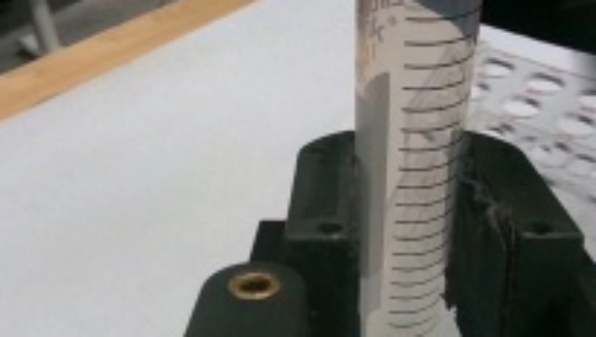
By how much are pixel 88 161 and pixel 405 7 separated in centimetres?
32.8

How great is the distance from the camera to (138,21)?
1.857ft

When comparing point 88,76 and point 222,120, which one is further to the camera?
point 88,76

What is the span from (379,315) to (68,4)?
2.24 meters

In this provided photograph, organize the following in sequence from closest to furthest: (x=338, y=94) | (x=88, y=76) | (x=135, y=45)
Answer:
(x=338, y=94)
(x=88, y=76)
(x=135, y=45)

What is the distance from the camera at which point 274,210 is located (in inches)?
12.75

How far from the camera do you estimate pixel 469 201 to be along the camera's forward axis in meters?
0.08

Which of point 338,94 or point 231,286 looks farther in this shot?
point 338,94

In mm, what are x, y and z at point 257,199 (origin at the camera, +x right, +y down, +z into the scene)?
(-20, 16, 332)

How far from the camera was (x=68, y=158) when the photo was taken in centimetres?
37.2

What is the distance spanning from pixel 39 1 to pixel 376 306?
180.2 cm

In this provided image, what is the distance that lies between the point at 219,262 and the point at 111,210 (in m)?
0.07

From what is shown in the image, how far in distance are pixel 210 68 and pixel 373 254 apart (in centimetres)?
37.5

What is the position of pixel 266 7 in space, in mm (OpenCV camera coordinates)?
(-26, -134, 528)

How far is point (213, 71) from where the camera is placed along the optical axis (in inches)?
17.54

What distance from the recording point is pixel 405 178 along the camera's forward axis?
0.08 metres

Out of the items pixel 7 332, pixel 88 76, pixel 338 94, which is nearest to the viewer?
pixel 7 332

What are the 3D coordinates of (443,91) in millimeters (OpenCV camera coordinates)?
(17, -9, 72)

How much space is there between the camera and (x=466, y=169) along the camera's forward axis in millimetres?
83

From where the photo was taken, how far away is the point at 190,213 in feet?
1.07

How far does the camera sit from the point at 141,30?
21.66 inches

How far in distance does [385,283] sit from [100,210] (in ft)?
0.88

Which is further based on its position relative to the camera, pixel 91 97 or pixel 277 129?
pixel 91 97
